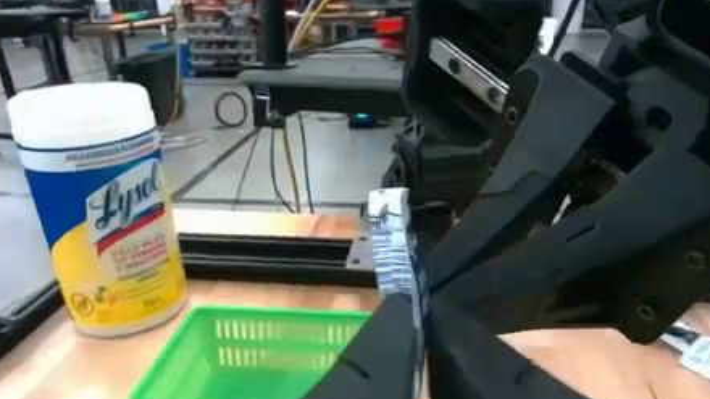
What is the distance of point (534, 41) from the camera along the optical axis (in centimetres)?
17.5

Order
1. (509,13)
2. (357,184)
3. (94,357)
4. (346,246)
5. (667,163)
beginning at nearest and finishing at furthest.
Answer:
(667,163) < (509,13) < (94,357) < (346,246) < (357,184)

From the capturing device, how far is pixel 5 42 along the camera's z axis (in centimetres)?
429.2

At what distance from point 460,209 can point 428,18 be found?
35.7cm

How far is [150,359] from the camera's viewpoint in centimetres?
44.9

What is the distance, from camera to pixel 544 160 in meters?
0.13

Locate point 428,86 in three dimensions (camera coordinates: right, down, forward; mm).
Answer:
(29, -44, 206)

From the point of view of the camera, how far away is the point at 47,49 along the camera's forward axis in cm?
395.3

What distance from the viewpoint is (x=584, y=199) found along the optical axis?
6.08 inches

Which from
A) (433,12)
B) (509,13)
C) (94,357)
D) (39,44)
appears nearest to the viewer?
(509,13)

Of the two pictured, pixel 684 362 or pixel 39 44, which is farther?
pixel 39 44

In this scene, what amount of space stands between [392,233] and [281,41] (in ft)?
3.00

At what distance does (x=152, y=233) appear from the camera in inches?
18.40

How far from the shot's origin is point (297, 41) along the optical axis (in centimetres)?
106.2

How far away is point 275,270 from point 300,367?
6.12 inches

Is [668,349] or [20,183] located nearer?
[668,349]

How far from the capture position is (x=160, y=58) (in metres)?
4.43

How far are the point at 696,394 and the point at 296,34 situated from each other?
35.91 inches

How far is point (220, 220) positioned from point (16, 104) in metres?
0.31

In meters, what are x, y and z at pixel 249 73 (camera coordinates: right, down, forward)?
(-0.187, -0.222, 0.949)

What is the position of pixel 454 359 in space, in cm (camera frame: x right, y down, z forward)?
(1.5, 2.4, 7.7)

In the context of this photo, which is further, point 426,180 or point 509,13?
point 426,180
